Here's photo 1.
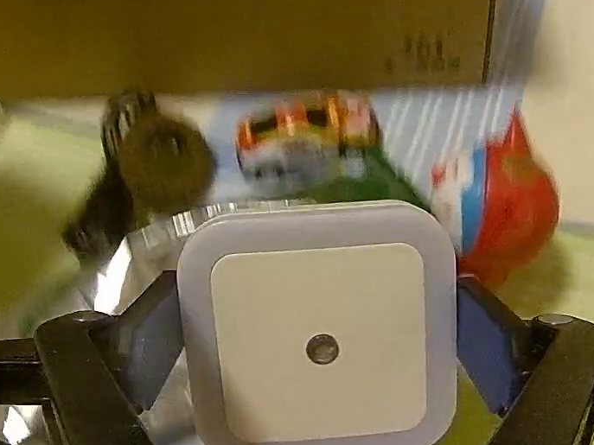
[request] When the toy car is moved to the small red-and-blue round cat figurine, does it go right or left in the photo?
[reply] right
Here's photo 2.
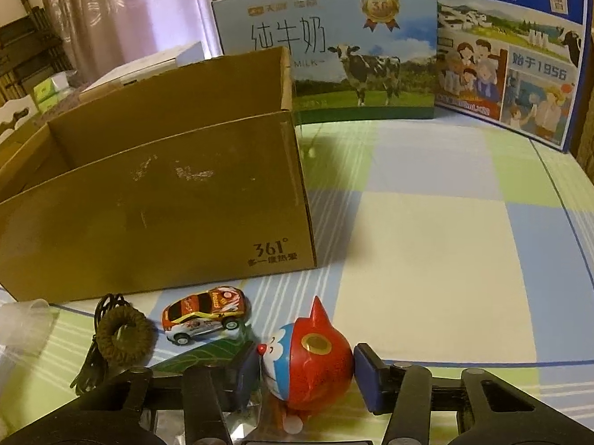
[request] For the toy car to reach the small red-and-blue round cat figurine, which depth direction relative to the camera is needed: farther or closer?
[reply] closer
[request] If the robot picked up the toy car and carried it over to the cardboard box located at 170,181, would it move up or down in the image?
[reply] up
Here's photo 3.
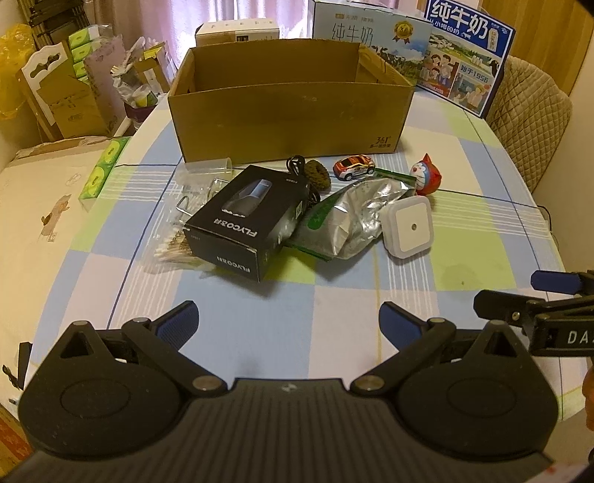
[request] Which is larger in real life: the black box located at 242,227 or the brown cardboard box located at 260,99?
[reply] brown cardboard box
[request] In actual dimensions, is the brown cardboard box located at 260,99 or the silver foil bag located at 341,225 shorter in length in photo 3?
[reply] silver foil bag
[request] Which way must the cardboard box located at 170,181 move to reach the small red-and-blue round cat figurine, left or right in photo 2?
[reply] right
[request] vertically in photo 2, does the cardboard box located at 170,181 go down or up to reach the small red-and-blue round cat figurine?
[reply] down
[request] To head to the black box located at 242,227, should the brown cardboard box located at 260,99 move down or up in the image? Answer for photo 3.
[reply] down
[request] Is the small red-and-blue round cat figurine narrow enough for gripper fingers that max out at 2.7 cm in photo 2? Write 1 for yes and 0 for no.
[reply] 0
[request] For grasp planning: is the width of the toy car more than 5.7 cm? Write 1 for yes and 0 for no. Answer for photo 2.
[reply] 0
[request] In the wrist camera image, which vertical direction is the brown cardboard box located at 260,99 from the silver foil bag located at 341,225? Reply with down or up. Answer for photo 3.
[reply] up
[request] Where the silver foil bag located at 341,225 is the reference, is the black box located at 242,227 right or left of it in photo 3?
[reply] left
